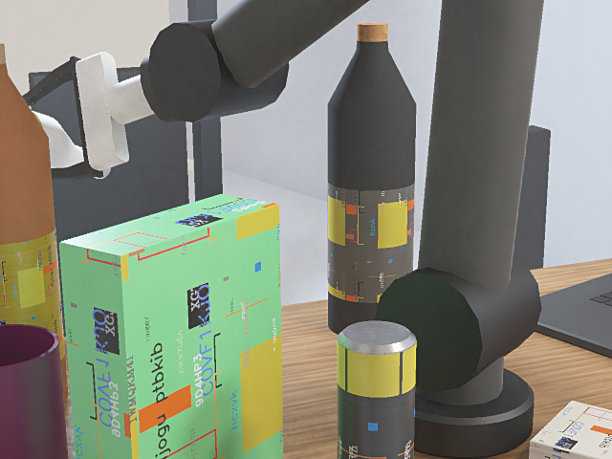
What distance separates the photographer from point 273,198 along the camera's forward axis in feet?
15.82

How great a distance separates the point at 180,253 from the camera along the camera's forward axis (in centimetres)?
66.7

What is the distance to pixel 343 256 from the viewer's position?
1026 mm

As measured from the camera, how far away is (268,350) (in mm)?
763

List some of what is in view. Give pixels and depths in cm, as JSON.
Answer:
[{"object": "bottle", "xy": [369, 180], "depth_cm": 99.5}]

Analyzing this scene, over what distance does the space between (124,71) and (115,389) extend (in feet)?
6.45

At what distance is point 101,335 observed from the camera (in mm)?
650

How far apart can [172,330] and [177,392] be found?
0.04m

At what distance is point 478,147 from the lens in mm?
749

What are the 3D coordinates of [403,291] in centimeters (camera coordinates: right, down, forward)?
(7.5, 4.8, 79.4)

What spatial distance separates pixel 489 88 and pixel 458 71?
0.03m

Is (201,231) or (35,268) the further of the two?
(35,268)

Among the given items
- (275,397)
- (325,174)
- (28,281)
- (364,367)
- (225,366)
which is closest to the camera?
(364,367)

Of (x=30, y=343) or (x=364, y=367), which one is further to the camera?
(x=30, y=343)

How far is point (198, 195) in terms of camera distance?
8.825 feet

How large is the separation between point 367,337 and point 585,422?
22.5 centimetres

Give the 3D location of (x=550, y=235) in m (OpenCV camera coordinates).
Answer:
(0.876, 0.022, 3.689)

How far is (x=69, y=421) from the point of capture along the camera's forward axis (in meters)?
0.87
